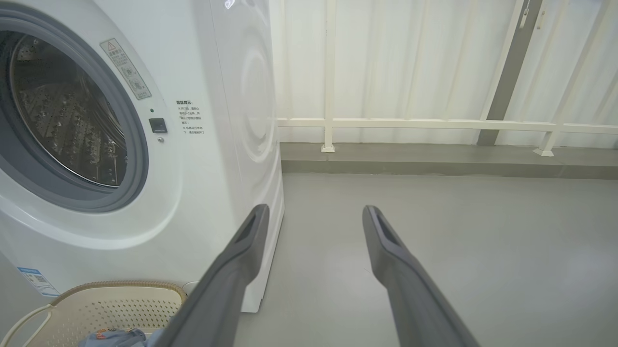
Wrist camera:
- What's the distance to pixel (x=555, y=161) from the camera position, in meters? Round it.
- 1.12 m
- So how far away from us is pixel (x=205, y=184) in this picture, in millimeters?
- 375 mm
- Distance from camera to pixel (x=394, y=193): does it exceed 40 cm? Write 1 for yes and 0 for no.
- 1
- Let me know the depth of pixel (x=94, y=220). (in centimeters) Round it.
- 46 cm
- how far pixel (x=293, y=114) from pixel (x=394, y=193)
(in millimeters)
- 669 mm
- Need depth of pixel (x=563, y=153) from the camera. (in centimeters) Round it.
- 119 cm
